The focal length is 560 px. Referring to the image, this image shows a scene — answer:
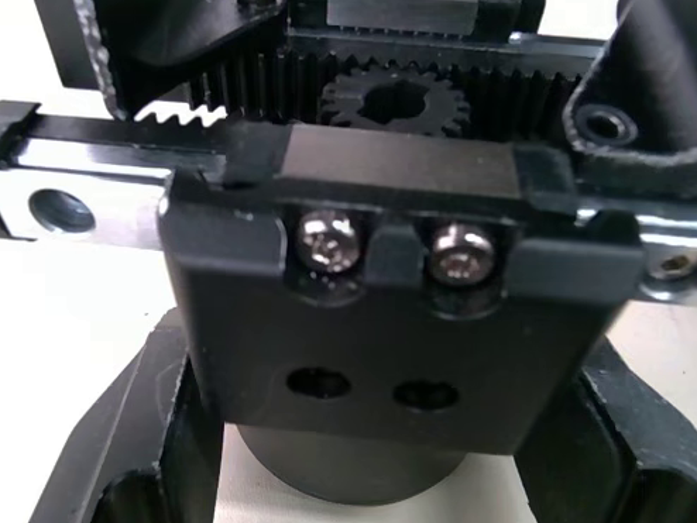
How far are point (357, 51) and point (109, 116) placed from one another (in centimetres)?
3.1

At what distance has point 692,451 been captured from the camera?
0.06 m

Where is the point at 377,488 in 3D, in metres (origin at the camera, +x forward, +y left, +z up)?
(0.088, -0.005, -0.036)

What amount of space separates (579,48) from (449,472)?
7.0 centimetres

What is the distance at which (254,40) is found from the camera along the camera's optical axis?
0.07 m

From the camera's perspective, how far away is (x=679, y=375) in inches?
4.45

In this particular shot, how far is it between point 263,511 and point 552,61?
8.1 cm

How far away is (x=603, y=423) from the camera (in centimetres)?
6.4

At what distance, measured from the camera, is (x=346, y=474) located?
8.4cm

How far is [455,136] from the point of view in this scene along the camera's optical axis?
6.1cm

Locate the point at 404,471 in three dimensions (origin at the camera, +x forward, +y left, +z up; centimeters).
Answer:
(8.7, -0.9, -3.3)

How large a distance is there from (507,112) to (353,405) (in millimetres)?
41

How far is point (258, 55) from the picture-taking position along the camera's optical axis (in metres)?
0.07

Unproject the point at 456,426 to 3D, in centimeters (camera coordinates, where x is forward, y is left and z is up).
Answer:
(6.2, -1.2, -1.8)

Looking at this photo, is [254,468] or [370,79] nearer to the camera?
[370,79]

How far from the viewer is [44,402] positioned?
0.10 metres

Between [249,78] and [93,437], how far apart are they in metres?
0.05

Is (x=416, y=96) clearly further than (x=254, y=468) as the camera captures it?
No

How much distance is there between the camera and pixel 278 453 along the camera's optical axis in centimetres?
8.6

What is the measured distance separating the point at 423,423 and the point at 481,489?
0.04 m

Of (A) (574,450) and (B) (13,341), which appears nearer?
(A) (574,450)
